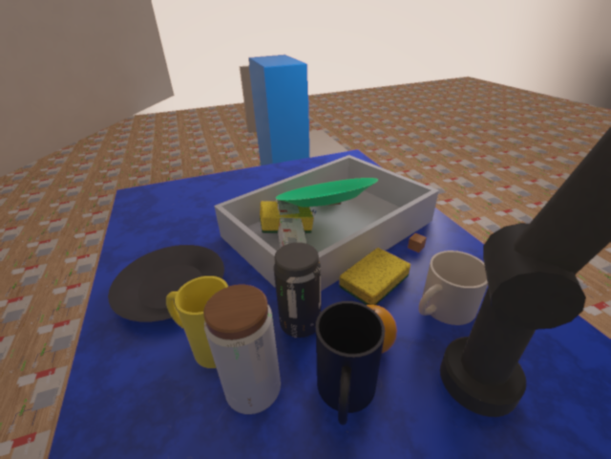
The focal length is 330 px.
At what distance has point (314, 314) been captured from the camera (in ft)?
1.53

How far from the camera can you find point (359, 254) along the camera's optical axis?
23.43 inches

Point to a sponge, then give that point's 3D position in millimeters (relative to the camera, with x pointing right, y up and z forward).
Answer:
(374, 276), at (115, -78, 550)

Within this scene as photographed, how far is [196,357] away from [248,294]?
16.8 cm

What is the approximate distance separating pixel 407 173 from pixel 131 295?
243.5 centimetres

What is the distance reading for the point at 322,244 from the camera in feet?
2.19

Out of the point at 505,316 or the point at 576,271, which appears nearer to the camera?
the point at 576,271

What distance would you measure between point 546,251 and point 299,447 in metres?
0.32

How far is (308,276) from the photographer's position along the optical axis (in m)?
0.42

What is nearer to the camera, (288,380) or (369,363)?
(369,363)

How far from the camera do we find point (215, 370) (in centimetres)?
44.9

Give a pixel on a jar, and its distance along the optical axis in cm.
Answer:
(243, 347), 32.5 cm

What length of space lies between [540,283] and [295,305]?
0.27m

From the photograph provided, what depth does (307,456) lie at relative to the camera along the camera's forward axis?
36.1 cm

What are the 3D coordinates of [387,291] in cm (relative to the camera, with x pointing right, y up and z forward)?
(13.3, -10.1, 54.3)

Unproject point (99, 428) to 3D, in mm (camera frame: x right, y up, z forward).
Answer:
(-243, -235, 392)

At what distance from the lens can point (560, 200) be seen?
26.8 centimetres

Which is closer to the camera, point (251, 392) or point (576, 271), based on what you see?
point (576, 271)

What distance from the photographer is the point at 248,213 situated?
715 mm

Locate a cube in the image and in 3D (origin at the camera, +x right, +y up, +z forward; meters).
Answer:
(416, 243), at (0.212, -0.026, 0.633)
